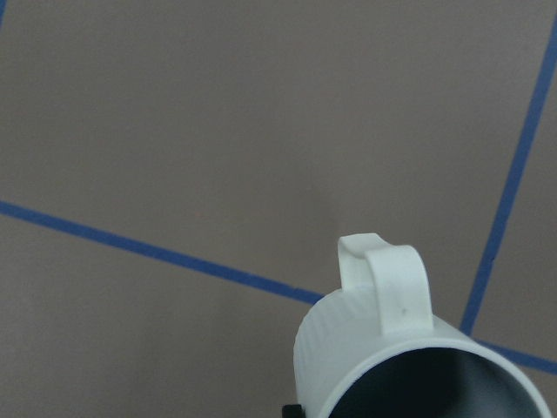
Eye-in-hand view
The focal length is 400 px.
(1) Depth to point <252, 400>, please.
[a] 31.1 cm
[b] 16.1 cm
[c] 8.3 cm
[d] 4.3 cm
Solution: a
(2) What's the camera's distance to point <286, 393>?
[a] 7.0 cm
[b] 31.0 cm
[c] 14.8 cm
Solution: b
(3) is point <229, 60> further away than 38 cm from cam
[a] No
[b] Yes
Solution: a
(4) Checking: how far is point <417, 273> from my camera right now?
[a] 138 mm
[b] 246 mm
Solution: a
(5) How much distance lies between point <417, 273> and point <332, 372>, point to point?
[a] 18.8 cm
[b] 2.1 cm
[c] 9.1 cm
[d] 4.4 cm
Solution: d
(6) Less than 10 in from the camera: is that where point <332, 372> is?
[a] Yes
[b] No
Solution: a
